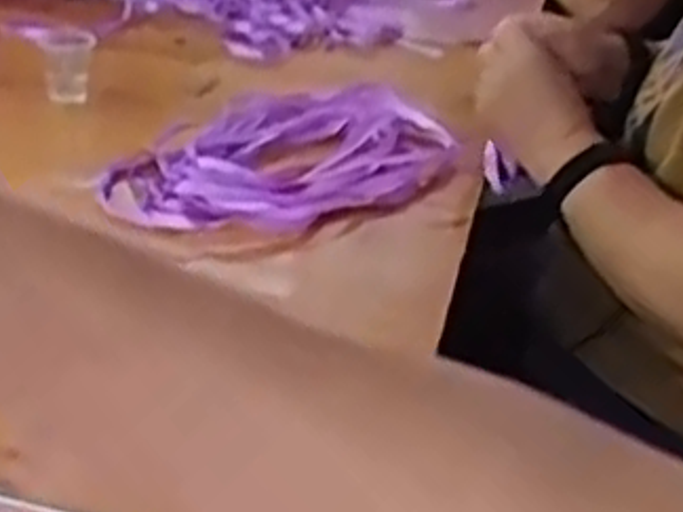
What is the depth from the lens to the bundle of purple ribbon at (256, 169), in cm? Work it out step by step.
Opposite edges: (96, 189), (457, 141)
True size parallel to the image plane ~ 29.0 cm
Size in the image = sqrt((457 - 96)**2 + (189 - 141)**2) = 364 px
Focal length ~ 1230 px
Depth = focal length * true size / size in the image = 1230 * 29.0 / 364 = 98.0 cm
